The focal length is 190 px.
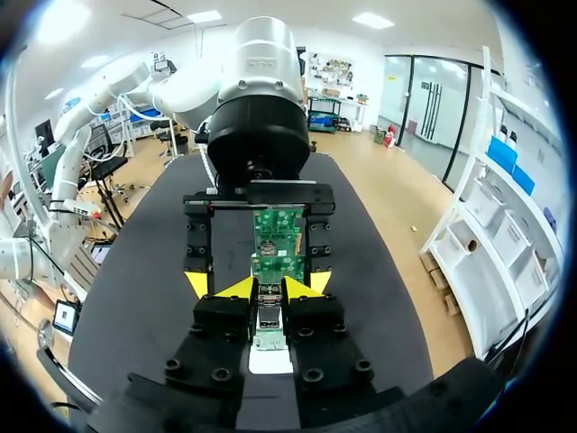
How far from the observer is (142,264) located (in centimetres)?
32.7

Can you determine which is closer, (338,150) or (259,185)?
(259,185)

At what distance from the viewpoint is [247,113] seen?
0.320 ft

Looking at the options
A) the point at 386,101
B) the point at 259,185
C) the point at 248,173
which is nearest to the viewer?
the point at 248,173

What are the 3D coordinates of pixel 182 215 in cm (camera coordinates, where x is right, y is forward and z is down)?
(-24.7, 45.7, 1.1)

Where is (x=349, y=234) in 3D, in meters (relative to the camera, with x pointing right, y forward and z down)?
(0.167, 0.417, 0.054)

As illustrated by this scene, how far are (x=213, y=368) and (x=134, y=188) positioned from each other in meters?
2.65

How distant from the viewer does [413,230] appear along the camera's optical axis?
4.808 ft

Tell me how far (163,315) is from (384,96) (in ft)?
17.10

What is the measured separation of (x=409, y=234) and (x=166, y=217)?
179.9 cm

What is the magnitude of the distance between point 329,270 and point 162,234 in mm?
404

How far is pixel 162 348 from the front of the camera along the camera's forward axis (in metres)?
0.20

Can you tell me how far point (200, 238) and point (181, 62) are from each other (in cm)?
463.1

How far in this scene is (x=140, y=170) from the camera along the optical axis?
231.3 cm

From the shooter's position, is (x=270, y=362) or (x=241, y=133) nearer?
(x=241, y=133)

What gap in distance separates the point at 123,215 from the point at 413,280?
8.892 ft

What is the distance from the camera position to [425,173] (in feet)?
8.14

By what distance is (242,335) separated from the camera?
67mm

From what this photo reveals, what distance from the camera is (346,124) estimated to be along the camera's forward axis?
146.58 inches

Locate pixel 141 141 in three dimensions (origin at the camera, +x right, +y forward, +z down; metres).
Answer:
(-3.346, 3.588, -1.718)

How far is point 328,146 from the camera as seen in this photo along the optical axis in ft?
9.69

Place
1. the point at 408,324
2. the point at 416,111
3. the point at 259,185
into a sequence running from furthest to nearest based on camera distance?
1. the point at 416,111
2. the point at 408,324
3. the point at 259,185

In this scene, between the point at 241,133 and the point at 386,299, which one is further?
the point at 386,299
